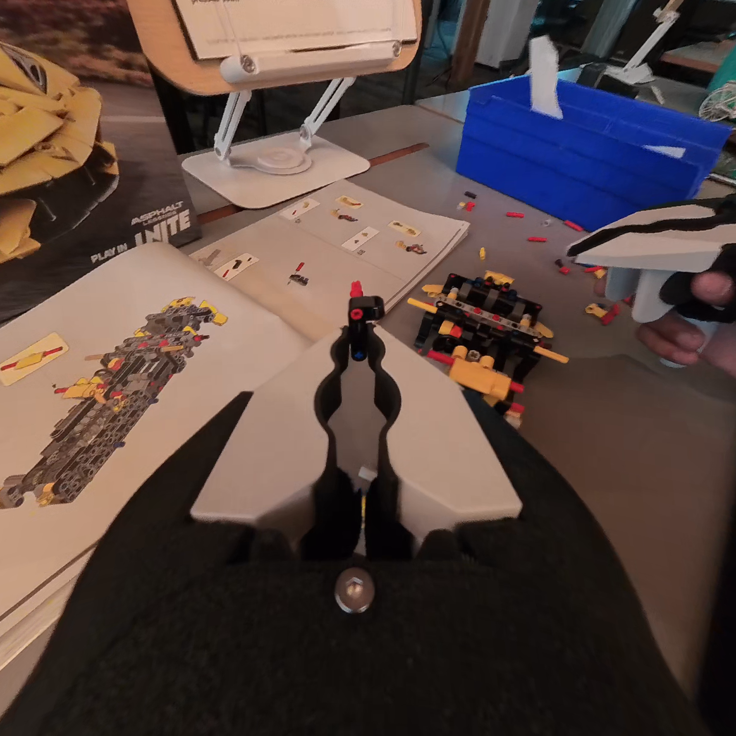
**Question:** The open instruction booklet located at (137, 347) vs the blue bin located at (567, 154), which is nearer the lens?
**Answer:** open instruction booklet

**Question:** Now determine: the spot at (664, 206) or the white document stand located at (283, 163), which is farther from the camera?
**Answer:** white document stand located at (283, 163)

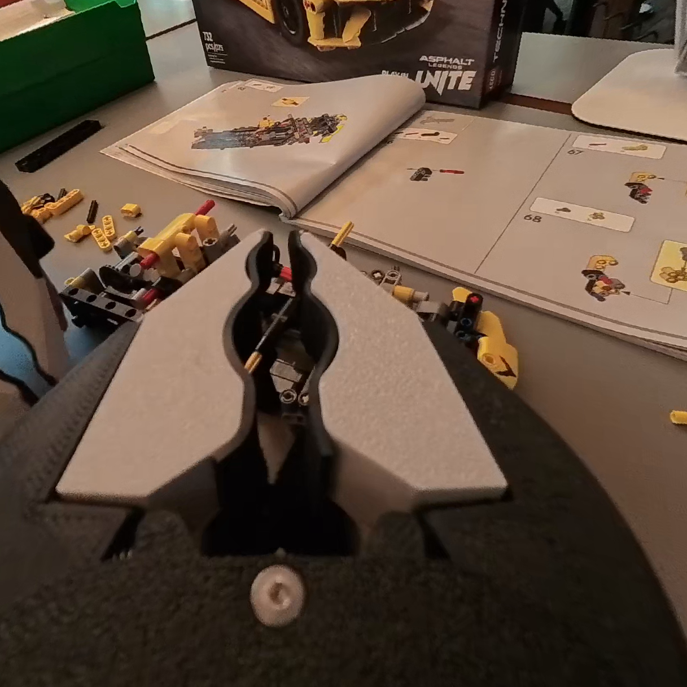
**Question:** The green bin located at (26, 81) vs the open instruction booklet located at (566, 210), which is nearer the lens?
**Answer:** open instruction booklet

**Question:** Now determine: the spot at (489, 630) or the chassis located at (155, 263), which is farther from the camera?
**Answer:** chassis located at (155, 263)

